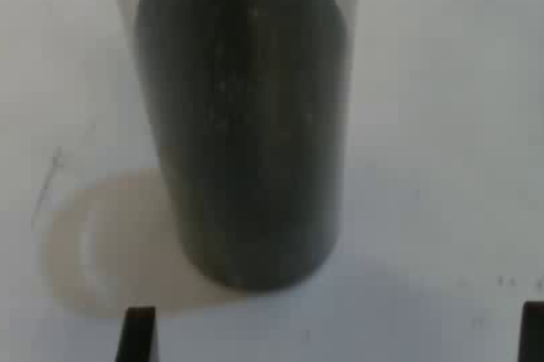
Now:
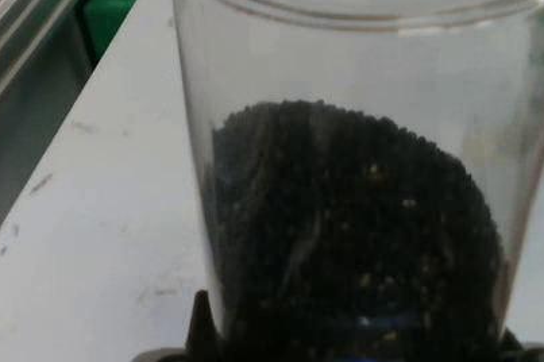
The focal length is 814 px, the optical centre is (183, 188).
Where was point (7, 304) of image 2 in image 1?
out of view
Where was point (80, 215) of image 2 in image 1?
out of view
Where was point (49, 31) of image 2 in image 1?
out of view
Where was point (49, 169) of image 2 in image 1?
out of view
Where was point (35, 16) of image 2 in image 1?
out of view
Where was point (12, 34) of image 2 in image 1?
out of view
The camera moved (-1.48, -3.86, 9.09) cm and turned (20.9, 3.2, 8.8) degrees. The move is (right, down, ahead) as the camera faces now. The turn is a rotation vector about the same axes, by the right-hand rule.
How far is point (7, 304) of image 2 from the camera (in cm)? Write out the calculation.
In image 1: out of view, so can't triangulate
Depth by eye ≈ 39.7 cm
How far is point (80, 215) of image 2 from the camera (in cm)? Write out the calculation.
In image 1: out of view, so can't triangulate
Depth by eye ≈ 44.0 cm
